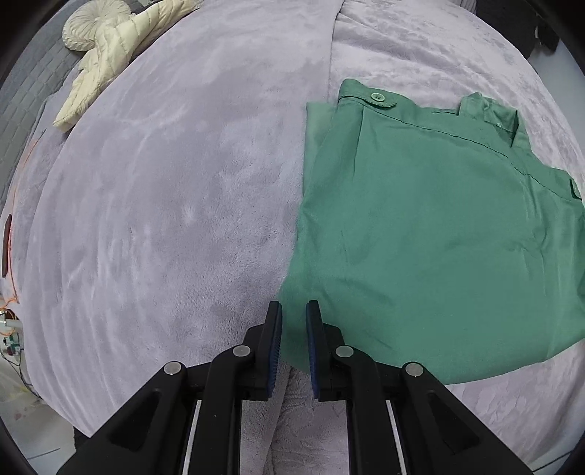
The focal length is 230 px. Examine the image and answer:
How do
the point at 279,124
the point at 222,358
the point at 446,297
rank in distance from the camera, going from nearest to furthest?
1. the point at 222,358
2. the point at 446,297
3. the point at 279,124

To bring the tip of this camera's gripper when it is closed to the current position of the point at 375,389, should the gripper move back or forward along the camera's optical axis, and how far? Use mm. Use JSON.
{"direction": "back", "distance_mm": 74}

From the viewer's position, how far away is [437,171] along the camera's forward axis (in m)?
0.190

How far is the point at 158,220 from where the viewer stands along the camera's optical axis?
21.0 cm

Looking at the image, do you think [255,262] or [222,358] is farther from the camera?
[255,262]

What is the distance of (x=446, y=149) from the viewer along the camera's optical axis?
0.193 m

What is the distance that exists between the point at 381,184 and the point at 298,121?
0.119 metres

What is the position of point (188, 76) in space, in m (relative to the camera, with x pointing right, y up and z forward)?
(-0.162, 0.267, 0.246)

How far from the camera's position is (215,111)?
23.1cm

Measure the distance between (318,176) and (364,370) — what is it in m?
0.172

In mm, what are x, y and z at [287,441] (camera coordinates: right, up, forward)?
(-5, -188, 159)

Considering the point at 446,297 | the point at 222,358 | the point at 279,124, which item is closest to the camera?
the point at 222,358

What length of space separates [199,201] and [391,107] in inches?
9.62

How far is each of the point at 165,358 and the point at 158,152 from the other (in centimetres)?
23.8

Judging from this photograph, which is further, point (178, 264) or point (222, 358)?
point (178, 264)

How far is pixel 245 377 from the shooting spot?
7.1cm

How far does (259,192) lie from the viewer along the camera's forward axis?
8.24 inches

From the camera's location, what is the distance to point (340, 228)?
190 mm

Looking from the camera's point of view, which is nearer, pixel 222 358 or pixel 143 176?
pixel 222 358

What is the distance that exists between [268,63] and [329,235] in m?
0.266

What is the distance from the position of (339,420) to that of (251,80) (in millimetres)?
404

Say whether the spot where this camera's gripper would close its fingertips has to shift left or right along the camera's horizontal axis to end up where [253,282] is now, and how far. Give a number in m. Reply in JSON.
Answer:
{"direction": "left", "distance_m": 0.034}

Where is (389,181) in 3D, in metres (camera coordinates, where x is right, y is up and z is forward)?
(0.092, 0.063, 0.194)

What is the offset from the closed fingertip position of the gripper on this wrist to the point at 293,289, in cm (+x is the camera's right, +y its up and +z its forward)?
(0.1, 0.1, 5.0)

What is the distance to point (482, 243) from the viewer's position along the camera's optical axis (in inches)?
6.61

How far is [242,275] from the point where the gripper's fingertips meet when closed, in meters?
0.077

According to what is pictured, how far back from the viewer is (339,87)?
0.248 meters
